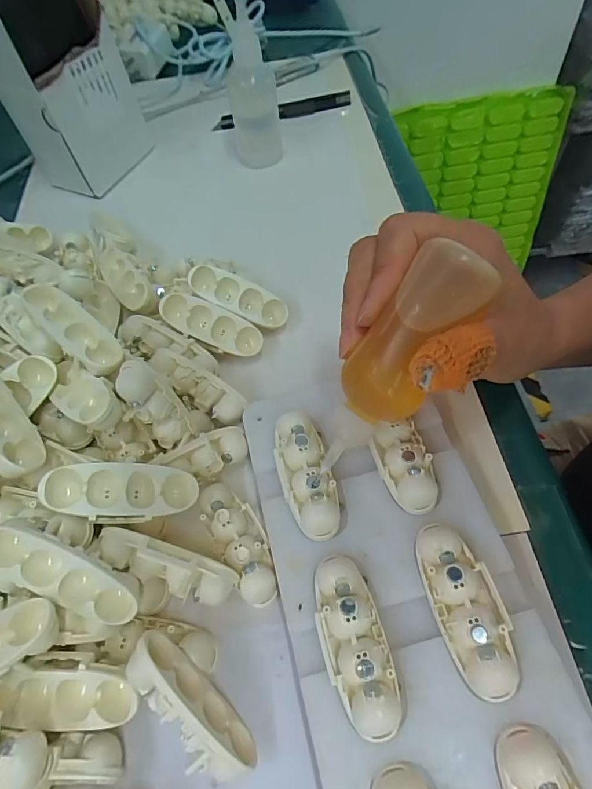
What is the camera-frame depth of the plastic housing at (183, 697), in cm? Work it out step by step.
Opposite edges: (144, 632), (235, 778)
Actual span across the line of sight ≈ 6.7 cm
Span in pixels = √((235 − 144)² + (778 − 632)²) = 172 px
Focal length ≈ 450 px
Distance from the camera = focal length × actual span ÷ span in pixels = 450 × 6.7 ÷ 172 = 17.5 cm
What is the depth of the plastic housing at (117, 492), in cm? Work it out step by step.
Opposite edges: (36, 491), (199, 491)
Actual span across the line of sight ≈ 7.4 cm
Span in pixels = 199 − 36 = 163 px
Distance from the camera = focal length × actual span ÷ span in pixels = 450 × 7.4 ÷ 163 = 20.4 cm
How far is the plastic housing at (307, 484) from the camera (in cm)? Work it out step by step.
Opposite edges: (285, 413), (327, 540)
Actual span across the line of sight ≈ 6.3 cm
Span in pixels = √((327 − 285)² + (540 − 413)²) = 134 px
Distance from the camera = focal length × actual span ÷ span in pixels = 450 × 6.3 ÷ 134 = 21.2 cm
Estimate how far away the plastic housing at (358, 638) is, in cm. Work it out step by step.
Opposite edges: (329, 556), (383, 741)
Actual span across the line of sight ≈ 7.6 cm
Span in pixels = √((383 − 329)² + (741 − 556)²) = 193 px
Distance from the camera = focal length × actual span ÷ span in pixels = 450 × 7.6 ÷ 193 = 17.7 cm
